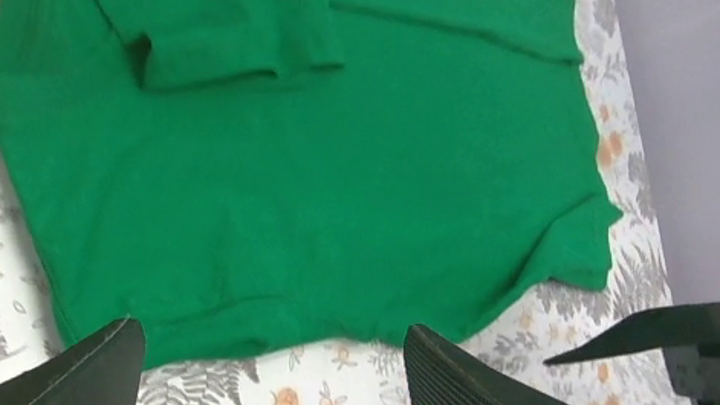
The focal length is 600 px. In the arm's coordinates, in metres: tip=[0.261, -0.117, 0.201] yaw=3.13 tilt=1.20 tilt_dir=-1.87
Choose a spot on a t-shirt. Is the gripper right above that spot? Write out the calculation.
T-shirt: pixel (288, 119)
Going straight down, the gripper lands at: (48, 368)
Error right in the picture ≈ 0.139 m
Error up in the picture ≈ 0.170 m
Picture right, in the arm's axes = (cos(yaw), sin(yaw)) = (cos(3.13), sin(3.13)) = (-1.000, 0.012)
Picture up, in the arm's axes = (-sin(yaw), cos(yaw)) = (-0.012, -1.000)
Move = error right × picture right + error up × picture up = 0.139 × (-1.000, 0.012) + 0.170 × (-0.012, -1.000) = (-0.141, -0.168) m
New position = tip + move = (0.261, -0.117) + (-0.141, -0.168) = (0.120, -0.285) m
Distance to move = √((-0.141)² + (-0.168)²) = 0.219 m
Lined up (within 0.02 m)? 0.219 ≥ 0.02, so no
